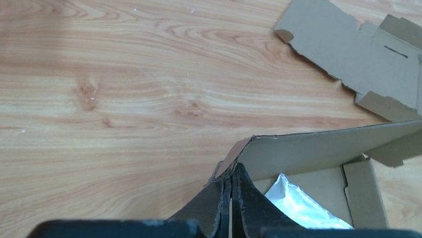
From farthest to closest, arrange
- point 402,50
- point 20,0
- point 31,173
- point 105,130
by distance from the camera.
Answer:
1. point 402,50
2. point 20,0
3. point 105,130
4. point 31,173

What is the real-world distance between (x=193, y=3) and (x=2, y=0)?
7.17 inches

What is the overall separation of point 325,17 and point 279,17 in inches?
3.05

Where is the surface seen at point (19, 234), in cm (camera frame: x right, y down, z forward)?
(-12.1, 7.4, 18.6)

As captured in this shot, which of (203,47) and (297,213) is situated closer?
(297,213)

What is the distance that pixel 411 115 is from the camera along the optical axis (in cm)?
29.9

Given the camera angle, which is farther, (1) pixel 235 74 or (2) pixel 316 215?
(1) pixel 235 74

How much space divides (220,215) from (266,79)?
0.252 metres

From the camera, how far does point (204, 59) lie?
11.96 inches

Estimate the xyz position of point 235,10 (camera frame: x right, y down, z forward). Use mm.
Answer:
(32, -136, 360)

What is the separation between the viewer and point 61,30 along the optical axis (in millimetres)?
275

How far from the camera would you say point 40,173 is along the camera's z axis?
0.208m

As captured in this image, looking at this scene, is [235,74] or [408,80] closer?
[235,74]

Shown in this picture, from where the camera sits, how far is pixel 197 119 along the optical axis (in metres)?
0.265

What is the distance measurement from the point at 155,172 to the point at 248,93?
129 mm

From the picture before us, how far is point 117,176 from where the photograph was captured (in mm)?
220

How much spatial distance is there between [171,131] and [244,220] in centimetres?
18.2

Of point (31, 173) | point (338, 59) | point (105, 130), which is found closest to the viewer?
point (31, 173)

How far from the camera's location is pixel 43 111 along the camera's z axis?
9.10 inches

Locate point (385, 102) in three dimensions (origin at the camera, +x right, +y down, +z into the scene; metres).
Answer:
(0.197, -0.019, 0.304)

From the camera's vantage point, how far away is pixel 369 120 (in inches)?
12.91

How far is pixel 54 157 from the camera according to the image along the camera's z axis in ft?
0.707

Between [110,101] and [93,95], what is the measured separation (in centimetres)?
1.5
